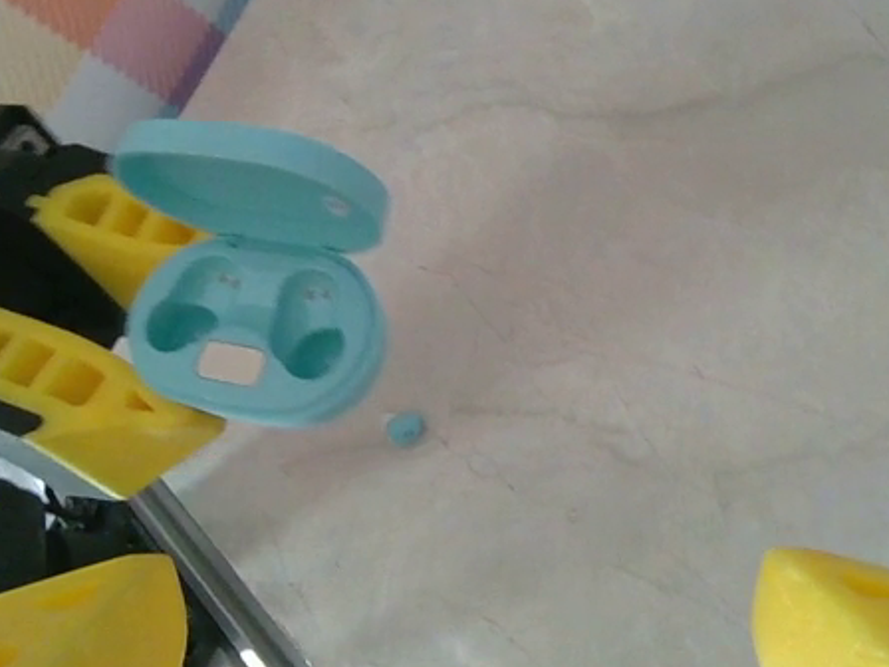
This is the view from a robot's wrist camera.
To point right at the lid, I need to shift 4.6 cm left and 2.6 cm up.
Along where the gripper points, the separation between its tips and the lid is 7.9 cm.
